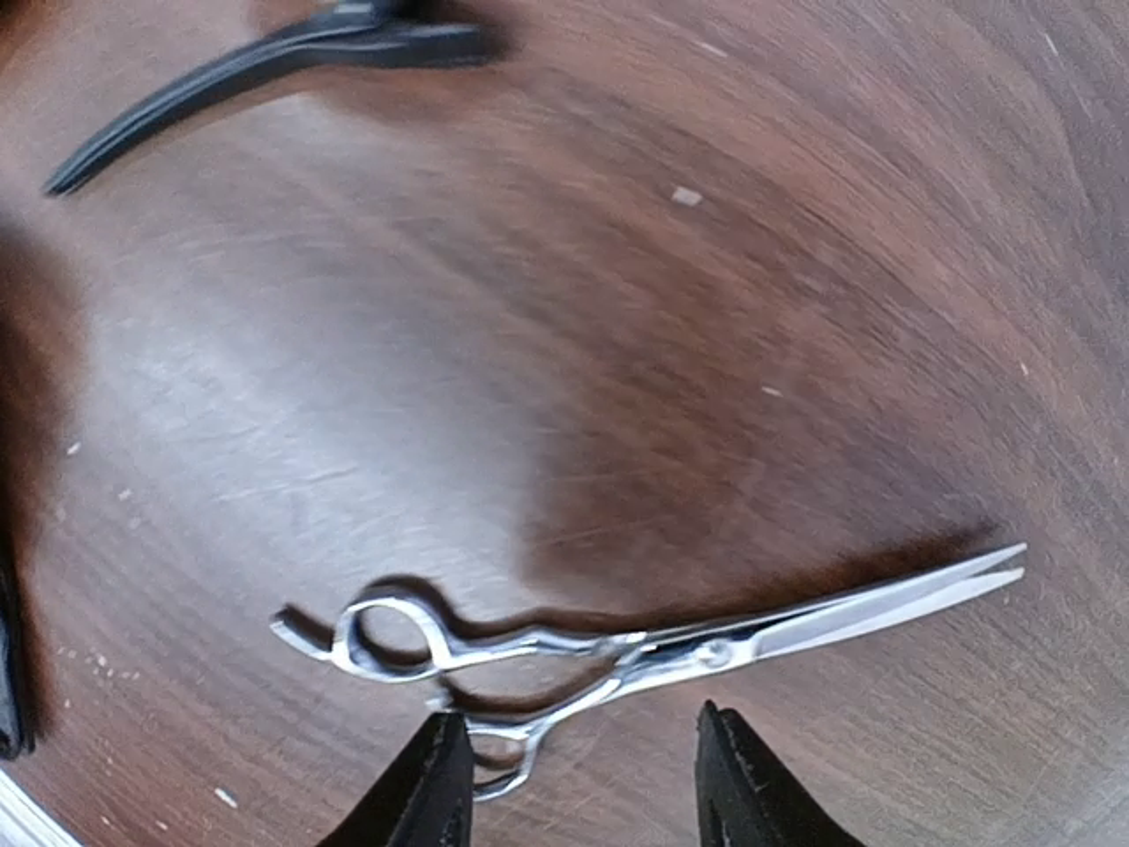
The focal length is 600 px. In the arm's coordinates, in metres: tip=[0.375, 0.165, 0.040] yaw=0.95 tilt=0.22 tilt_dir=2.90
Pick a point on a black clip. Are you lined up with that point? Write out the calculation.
Black clip: at (355, 34)
Going straight down, the gripper lands at: (593, 649)
Gap right in the image ≈ -0.037 m
Gap up in the image ≈ 0.121 m
Image right, in the arm's axes = (cos(yaw), sin(yaw)) = (cos(0.95), sin(0.95)) = (0.582, 0.813)
Image up, in the arm's axes = (-sin(yaw), cos(yaw)) = (-0.813, 0.582)
Move = gap right · image right + gap up · image up = -0.037 · (0.582, 0.813) + 0.121 · (-0.813, 0.582) = (-0.120, 0.040) m
Target = tip + move = (0.375, 0.165) + (-0.120, 0.040) = (0.255, 0.205) m
Length of the move = √((-0.120)² + 0.040²) = 0.126 m
Lined up (within 0.02 m)? 0.126 ≥ 0.02, so no
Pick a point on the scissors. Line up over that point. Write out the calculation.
Scissors: at (648, 657)
Going straight down, the gripper lands at: (593, 649)
Gap right in the image ≈ 0.011 m
Gap up in the image ≈ -0.002 m
Image right, in the arm's axes = (cos(yaw), sin(yaw)) = (cos(0.95), sin(0.95)) = (0.582, 0.813)
Image up, in the arm's axes = (-sin(yaw), cos(yaw)) = (-0.813, 0.582)
Move = gap right · image right + gap up · image up = 0.011 · (0.582, 0.813) + (-0.002) · (-0.813, 0.582) = (0.008, 0.008) m
Target = tip + move = (0.375, 0.165) + (0.008, 0.008) = (0.383, 0.173) m
Length of the move = √(0.008² + 0.008²) = 0.011 m
Lined up before the move (within 0.02 m)? 0.011 < 0.02, so yes
